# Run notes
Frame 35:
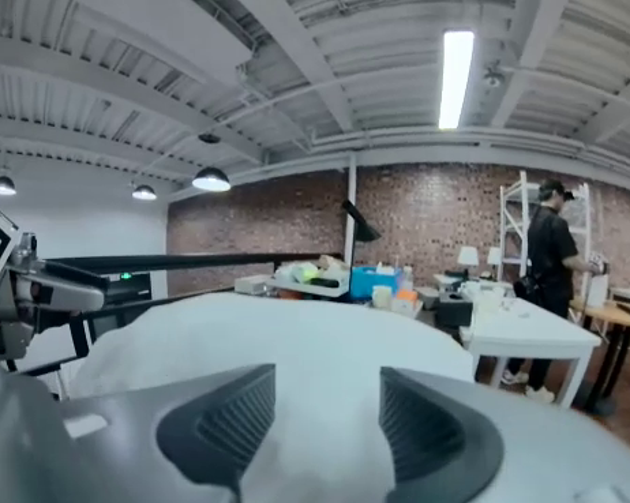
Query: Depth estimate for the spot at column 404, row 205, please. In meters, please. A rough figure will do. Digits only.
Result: 2.8
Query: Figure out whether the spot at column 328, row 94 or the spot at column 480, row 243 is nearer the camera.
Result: spot at column 328, row 94
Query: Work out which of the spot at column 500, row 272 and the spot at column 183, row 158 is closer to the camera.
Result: spot at column 500, row 272
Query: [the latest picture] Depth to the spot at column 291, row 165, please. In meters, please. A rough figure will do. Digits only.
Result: 3.6
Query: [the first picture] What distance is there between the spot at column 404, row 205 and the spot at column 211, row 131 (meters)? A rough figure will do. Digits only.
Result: 2.9
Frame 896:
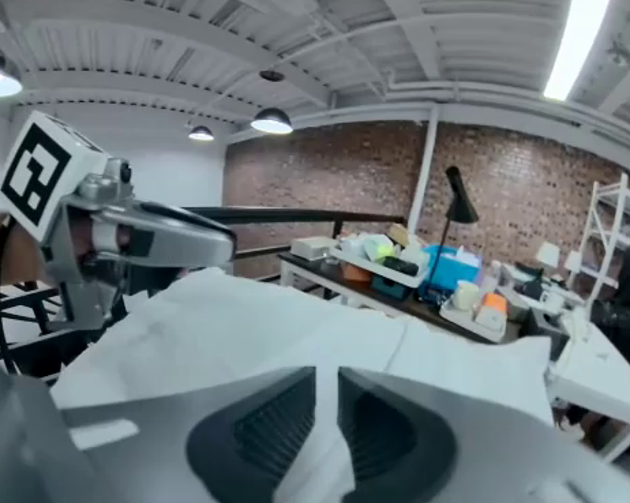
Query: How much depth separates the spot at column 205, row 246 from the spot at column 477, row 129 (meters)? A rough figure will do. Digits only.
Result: 1.8
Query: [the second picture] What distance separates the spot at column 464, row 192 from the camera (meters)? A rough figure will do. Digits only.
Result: 0.6
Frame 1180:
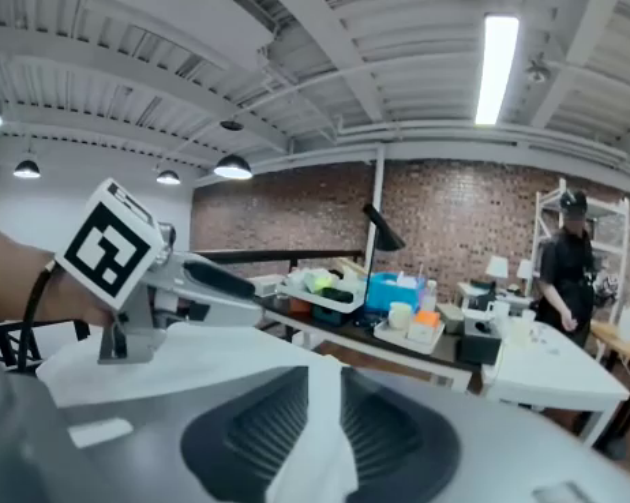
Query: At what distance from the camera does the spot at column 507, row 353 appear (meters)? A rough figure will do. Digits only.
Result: 0.5
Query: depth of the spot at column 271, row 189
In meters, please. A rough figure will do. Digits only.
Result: 4.1
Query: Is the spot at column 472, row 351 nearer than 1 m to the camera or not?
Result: Yes
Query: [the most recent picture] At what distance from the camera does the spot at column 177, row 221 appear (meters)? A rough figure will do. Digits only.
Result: 5.5
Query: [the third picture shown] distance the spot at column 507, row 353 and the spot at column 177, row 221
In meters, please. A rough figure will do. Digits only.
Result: 7.0
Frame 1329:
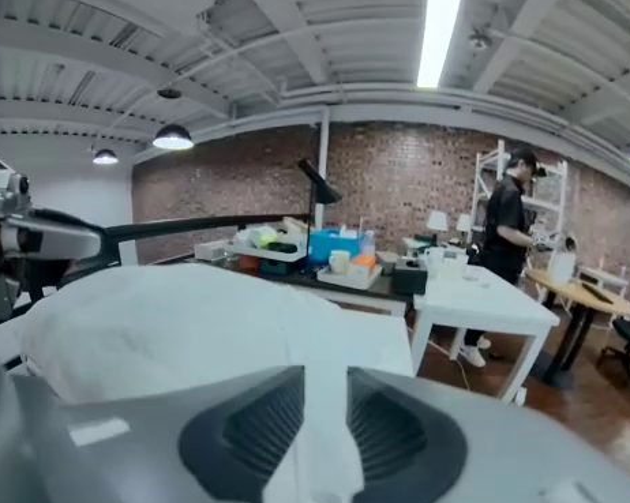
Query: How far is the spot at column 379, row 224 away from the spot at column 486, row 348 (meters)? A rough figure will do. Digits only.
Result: 2.0
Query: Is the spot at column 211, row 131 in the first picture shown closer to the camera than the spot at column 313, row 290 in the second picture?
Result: No
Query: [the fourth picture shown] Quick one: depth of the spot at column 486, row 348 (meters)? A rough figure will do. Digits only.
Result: 1.4
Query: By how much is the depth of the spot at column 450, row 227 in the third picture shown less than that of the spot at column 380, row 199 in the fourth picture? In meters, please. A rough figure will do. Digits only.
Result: 0.4
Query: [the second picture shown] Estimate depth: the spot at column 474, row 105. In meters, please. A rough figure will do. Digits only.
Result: 1.9
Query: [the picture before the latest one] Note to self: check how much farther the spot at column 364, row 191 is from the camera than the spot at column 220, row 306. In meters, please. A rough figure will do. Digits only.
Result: 2.8
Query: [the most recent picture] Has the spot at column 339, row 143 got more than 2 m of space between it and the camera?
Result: Yes
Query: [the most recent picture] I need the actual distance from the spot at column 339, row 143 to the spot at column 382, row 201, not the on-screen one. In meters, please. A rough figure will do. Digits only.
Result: 1.0
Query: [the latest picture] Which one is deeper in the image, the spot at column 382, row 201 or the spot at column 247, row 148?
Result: spot at column 247, row 148
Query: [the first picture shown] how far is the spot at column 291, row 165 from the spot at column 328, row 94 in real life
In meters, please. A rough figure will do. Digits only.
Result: 1.7
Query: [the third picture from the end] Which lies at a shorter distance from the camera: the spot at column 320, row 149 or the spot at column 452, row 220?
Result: spot at column 452, row 220
